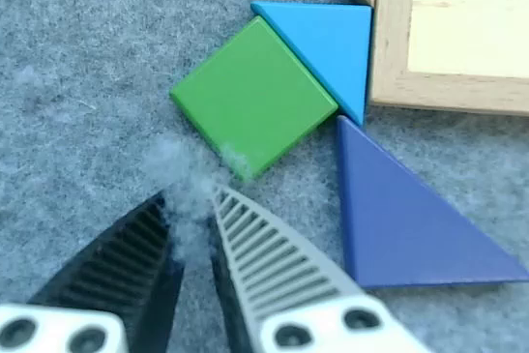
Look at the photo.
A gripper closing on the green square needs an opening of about 0.034m.
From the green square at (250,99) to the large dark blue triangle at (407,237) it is 0.055m.
